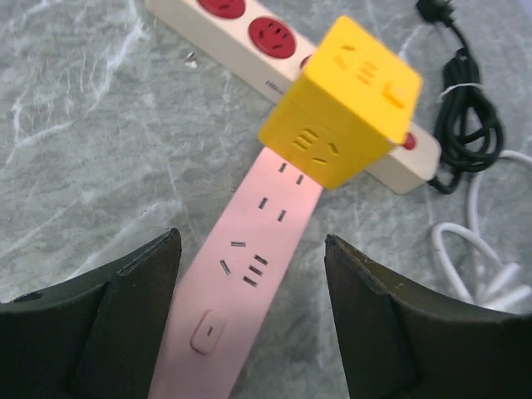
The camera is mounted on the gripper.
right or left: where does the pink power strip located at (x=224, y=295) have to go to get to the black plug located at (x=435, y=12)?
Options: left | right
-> right
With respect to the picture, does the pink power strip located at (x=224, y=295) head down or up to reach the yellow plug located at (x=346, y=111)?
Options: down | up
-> up
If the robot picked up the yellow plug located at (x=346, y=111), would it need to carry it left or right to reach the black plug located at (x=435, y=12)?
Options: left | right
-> right
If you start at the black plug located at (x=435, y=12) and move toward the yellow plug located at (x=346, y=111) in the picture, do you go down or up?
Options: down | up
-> down
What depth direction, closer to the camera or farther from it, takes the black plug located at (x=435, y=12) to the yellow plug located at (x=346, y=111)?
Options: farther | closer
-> closer
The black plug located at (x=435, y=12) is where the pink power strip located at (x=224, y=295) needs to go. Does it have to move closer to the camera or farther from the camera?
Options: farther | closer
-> farther
